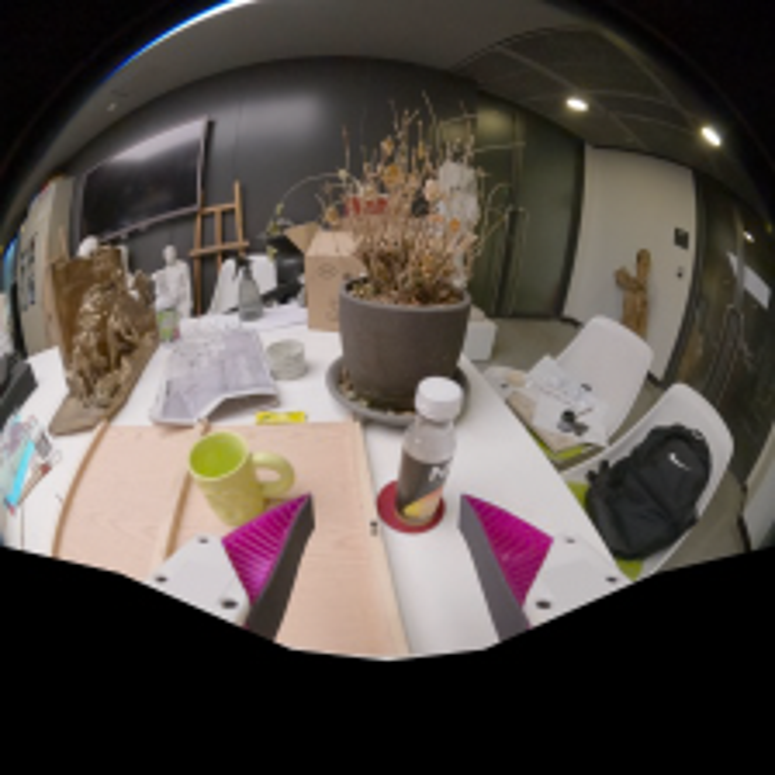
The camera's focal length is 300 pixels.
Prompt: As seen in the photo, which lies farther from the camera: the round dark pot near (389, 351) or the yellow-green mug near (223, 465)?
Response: The round dark pot

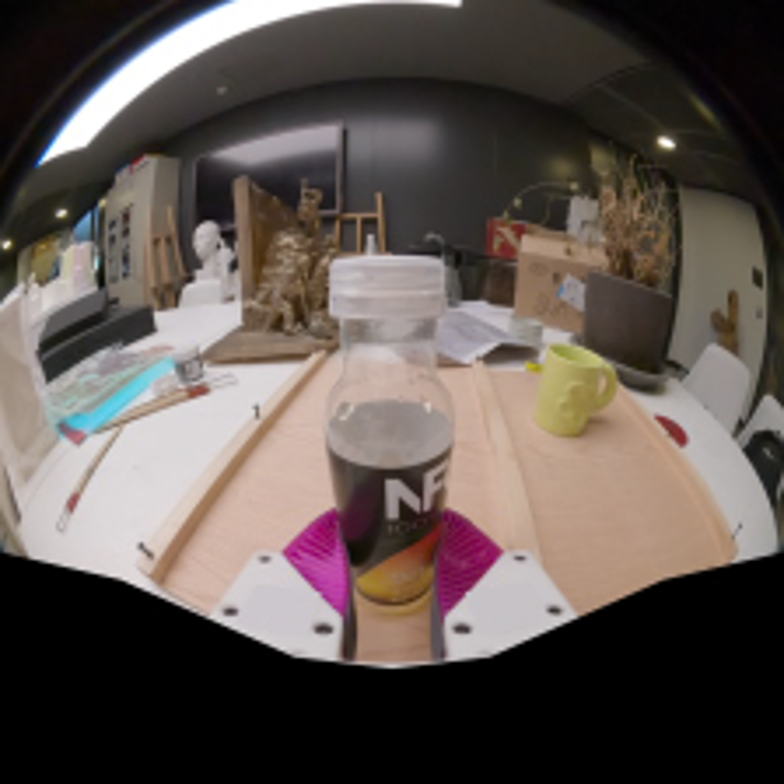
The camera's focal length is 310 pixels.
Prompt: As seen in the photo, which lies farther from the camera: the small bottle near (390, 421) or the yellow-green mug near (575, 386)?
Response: The yellow-green mug

